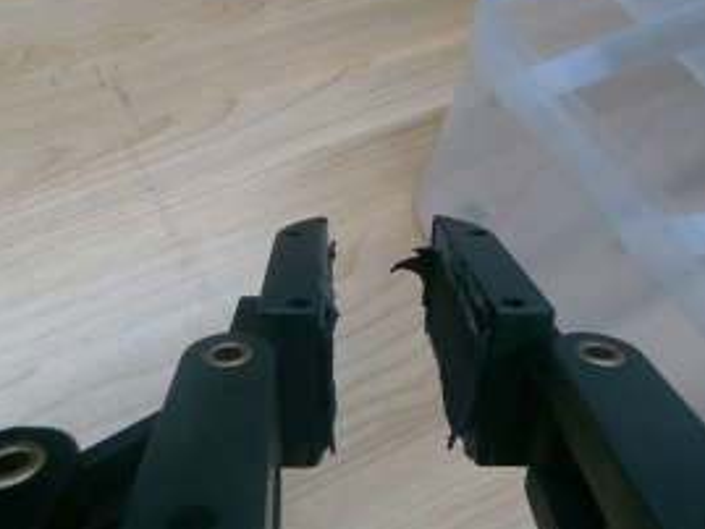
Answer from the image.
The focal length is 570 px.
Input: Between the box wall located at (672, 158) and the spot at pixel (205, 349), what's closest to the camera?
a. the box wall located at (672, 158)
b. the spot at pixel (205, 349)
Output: b
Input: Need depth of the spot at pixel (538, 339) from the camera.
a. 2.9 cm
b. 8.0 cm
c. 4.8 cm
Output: b
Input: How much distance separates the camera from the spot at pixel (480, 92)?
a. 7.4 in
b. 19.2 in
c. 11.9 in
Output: a
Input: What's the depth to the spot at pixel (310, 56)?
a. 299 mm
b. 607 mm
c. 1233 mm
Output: a
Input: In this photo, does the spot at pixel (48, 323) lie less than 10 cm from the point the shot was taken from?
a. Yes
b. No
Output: b
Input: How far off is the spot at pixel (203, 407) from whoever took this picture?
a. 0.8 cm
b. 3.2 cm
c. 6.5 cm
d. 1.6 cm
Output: c
